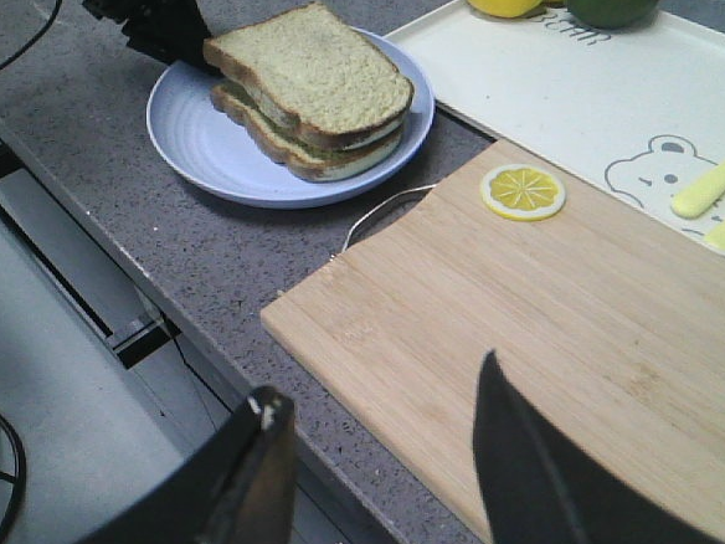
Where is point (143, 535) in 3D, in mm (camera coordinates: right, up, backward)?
(-24, -29, -69)

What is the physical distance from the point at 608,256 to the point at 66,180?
399 mm

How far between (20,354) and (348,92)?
1287 mm

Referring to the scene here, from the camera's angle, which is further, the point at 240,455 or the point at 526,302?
the point at 526,302

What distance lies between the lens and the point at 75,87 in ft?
1.834

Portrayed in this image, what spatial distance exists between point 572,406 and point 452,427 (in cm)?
6.5

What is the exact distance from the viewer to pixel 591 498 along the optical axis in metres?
0.073

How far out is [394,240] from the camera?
0.404 meters

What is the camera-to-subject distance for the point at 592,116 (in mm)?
508

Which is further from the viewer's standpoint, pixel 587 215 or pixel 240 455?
pixel 587 215

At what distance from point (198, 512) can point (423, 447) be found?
250mm

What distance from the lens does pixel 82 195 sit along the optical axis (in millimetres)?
463

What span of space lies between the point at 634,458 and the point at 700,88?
0.372m

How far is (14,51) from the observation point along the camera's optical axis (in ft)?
1.979

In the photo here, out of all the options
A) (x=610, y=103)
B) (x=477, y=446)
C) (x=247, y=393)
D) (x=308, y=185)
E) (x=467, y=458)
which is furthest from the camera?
(x=610, y=103)

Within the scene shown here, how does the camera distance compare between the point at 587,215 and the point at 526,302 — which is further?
the point at 587,215

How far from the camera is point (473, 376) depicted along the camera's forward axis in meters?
0.335

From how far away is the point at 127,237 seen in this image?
0.433 meters

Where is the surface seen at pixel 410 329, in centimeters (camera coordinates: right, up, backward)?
(2.8, -3.4, -35.7)

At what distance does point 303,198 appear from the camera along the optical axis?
0.424 metres

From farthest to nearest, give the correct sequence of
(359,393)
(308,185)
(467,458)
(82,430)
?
(82,430)
(308,185)
(359,393)
(467,458)

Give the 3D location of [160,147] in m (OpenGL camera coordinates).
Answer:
(-0.154, 0.095, -0.468)

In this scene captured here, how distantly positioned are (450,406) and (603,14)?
0.439 meters
